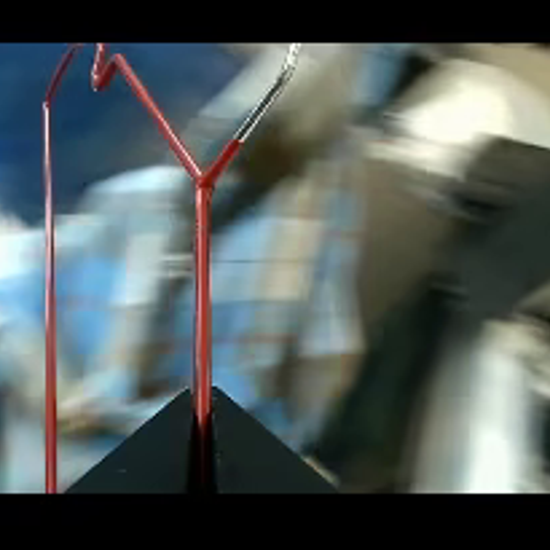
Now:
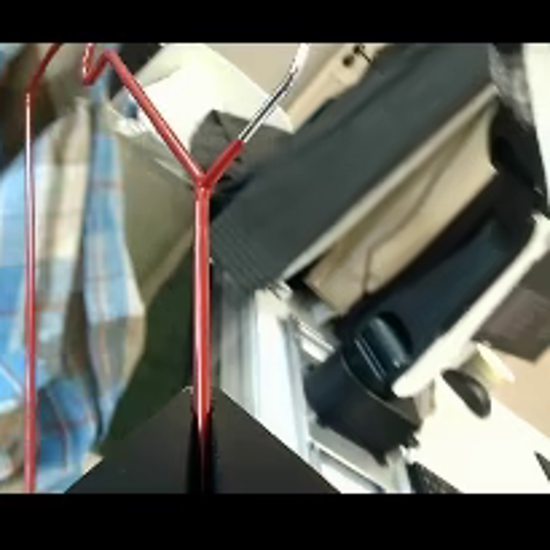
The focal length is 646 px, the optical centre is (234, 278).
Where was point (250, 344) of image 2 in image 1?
[485, 378]
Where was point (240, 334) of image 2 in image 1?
[474, 366]
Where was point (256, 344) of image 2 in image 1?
[491, 379]
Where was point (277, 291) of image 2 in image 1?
[525, 327]
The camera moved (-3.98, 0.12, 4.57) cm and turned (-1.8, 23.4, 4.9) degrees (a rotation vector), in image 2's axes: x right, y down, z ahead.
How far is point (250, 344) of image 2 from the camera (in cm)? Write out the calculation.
Same point in image 1: (485, 378)
Lens distortion: small
With the camera's turn undone = (485, 378) rotated by (1.8, -23.4, -4.9) degrees = (216, 342)
Disparity in x = 216 - 250 = -34 px
Pixels from centre = 216 - 234 = -18 px
Depth = (focal length × move right - pixels from centre × move ahead) / disparity = (646 × (-3.98) - (-18) × 4.57) / (-34) = (-2571.08 - (-82.26)) / (-34) = -2488.82 / (-34) = 73.2 cm
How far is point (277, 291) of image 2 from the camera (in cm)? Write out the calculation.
Same point in image 1: (525, 327)
Lens distortion: small
With the camera's turn undone = (525, 327) rotated by (1.8, -23.4, -4.9) degrees = (246, 291)
Disparity in x = 246 - 277 = -31 px
Pixels from centre = 246 - 234 = 12 px
Depth = (focal length × move right - pixels from centre × move ahead) / disparity = (646 × (-3.98) - 12 × 4.57) / (-31) = (-2571.08 - 54.84) / (-31) = -2625.92 / (-31) = 84.7 cm
